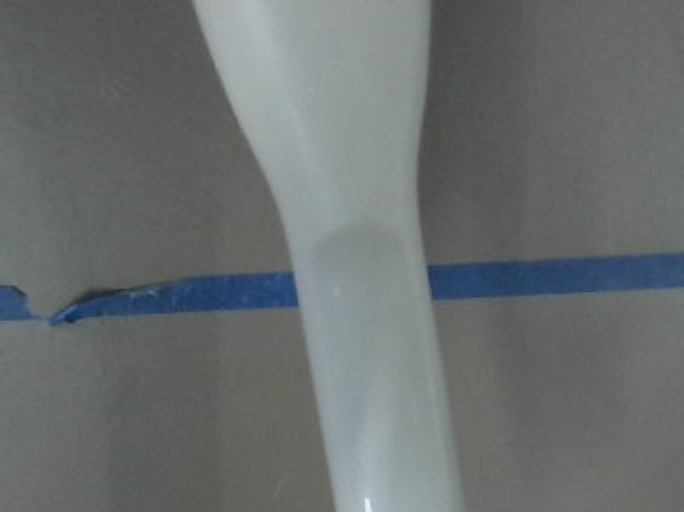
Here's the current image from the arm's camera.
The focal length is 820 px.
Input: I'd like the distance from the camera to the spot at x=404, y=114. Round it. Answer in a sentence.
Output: The depth at the spot at x=404, y=114 is 14 cm.
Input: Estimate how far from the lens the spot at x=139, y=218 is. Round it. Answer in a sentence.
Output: Measured from the camera, the spot at x=139, y=218 is 19 cm away.
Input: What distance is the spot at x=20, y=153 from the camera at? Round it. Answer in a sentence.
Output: Seen from the camera, the spot at x=20, y=153 lies at a depth of 18 cm.
